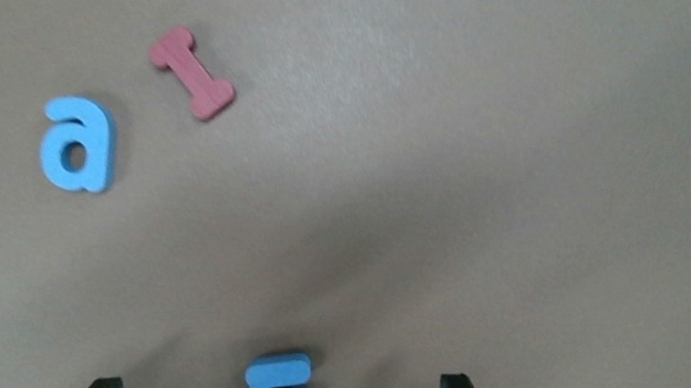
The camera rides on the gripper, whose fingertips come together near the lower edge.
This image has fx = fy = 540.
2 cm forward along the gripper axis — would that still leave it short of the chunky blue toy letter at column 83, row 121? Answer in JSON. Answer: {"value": true}
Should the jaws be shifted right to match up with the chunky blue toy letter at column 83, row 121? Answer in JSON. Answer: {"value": false}
